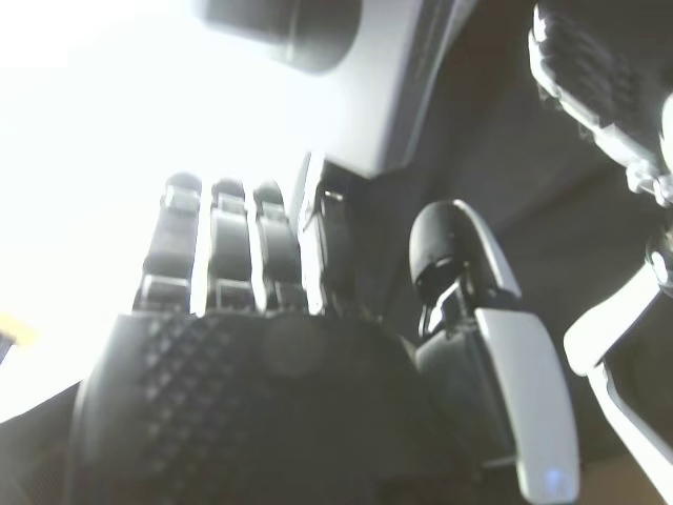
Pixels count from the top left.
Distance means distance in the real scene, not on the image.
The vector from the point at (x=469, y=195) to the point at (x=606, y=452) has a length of 1242 millimeters.
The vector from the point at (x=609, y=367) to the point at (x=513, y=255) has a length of 513 millimeters.
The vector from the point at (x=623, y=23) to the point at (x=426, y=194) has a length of 551 millimeters.
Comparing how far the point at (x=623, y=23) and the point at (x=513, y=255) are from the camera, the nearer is the point at (x=623, y=23).
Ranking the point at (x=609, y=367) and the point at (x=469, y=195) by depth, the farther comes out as the point at (x=469, y=195).
